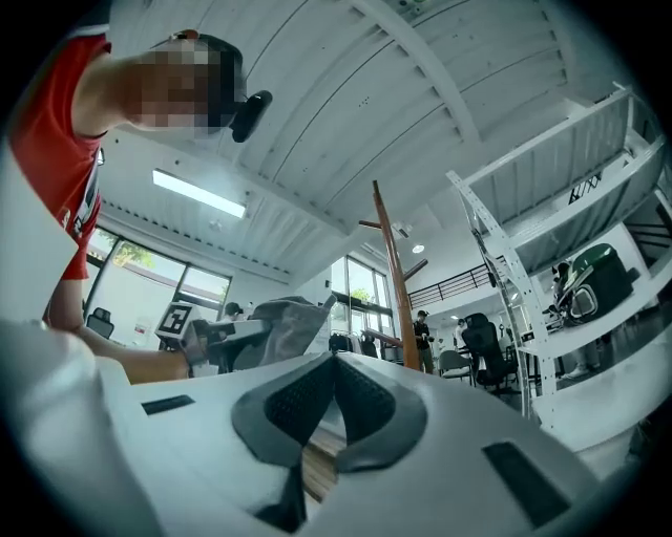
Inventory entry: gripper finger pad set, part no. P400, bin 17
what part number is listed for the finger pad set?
The finger pad set is listed as part number P400.
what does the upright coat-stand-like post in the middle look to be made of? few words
Brown wood, by the look
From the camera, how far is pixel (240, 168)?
4.5 feet
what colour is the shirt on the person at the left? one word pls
Red
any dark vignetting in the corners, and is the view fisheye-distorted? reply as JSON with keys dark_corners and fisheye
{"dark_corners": true, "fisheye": true}
